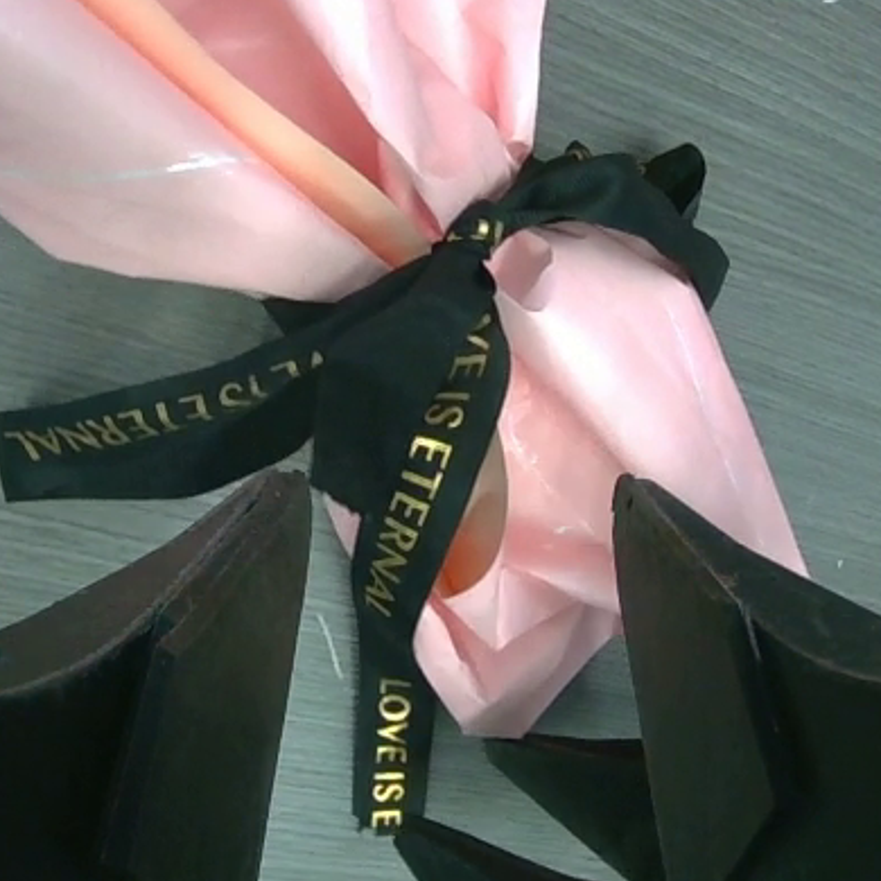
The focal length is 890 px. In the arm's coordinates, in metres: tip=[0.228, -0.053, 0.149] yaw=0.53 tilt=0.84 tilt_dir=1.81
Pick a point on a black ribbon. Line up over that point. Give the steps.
Black ribbon: pixel (389, 376)
Spot straight below the gripper: (384, 445)
Offset right in the picture ≈ 0.000 m
Offset up in the picture ≈ 0.016 m
Picture right, in the arm's axes = (cos(yaw), sin(yaw)) = (cos(0.53), sin(0.53)) = (0.863, 0.506)
Picture up, in the arm's axes = (-sin(yaw), cos(yaw)) = (-0.506, 0.863)
Move = offset right × picture right + offset up × picture up = 0.000 × (0.863, 0.506) + 0.016 × (-0.506, 0.863) = (-0.008, 0.014) m
New position = tip + move = (0.228, -0.053) + (-0.008, 0.014) = (0.220, -0.039) m
Distance to move = √((-0.008)² + 0.014²) = 0.016 m
Lined up to begin with (within 0.02 m)? 0.016 < 0.02, so yes
